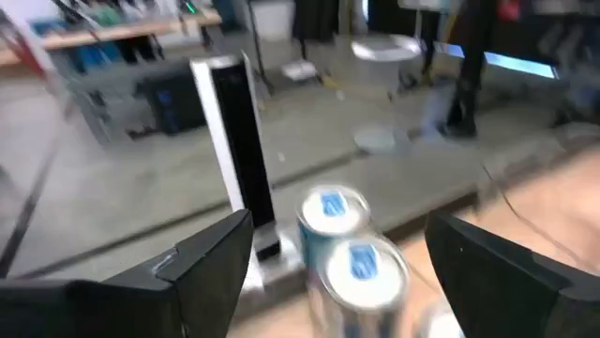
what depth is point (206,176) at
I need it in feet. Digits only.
7.0
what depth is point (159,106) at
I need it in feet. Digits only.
8.4
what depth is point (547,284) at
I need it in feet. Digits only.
0.2
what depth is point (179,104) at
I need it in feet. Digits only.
8.6
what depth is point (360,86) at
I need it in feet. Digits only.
10.3
